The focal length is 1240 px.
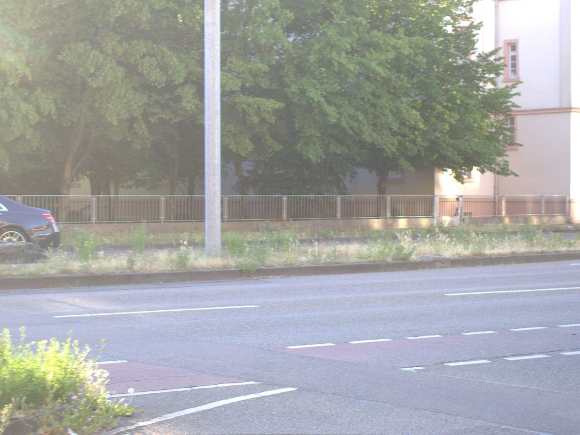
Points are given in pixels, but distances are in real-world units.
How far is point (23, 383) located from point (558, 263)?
16.7 meters

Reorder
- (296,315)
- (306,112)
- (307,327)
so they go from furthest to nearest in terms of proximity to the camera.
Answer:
(306,112), (296,315), (307,327)

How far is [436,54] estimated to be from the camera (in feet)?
142

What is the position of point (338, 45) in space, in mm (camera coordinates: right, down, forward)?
(1498, -5264, 38292)

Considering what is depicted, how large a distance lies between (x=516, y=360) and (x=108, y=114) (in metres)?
27.9

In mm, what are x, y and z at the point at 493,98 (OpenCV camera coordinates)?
(7614, -4449, 46602)

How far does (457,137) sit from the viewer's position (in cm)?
4331

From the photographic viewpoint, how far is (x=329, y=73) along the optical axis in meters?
37.6

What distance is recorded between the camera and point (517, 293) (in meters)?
17.2

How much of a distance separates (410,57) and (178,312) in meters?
27.7

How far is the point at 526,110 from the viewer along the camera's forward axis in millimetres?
53475

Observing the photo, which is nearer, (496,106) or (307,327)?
(307,327)

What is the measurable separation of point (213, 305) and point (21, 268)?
3681 mm

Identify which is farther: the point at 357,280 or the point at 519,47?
the point at 519,47

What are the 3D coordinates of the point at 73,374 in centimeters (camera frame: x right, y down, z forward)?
(-140, 100, 799)

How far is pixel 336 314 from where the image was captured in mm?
14359

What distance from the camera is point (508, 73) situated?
145 feet

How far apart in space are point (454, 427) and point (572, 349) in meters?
4.00

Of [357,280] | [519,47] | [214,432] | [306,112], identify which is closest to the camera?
[214,432]

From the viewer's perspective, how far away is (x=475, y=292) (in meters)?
17.1

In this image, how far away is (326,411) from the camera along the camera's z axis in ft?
28.2

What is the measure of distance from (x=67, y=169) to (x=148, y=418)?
1395 inches

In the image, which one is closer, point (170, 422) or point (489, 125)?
point (170, 422)
